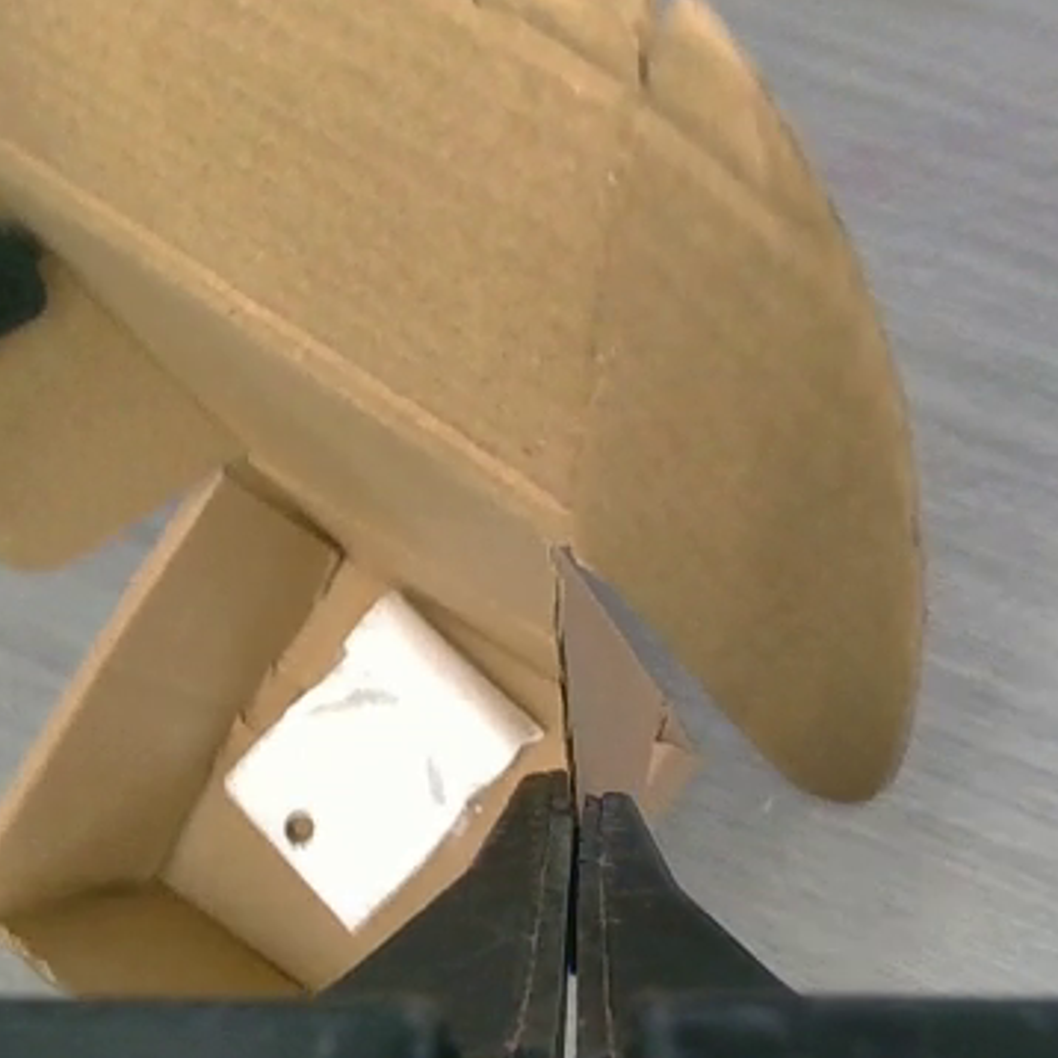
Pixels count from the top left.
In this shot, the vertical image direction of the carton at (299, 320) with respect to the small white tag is up.
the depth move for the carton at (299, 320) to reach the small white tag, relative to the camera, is farther
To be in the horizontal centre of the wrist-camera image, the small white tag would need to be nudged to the right.
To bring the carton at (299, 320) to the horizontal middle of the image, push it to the right.
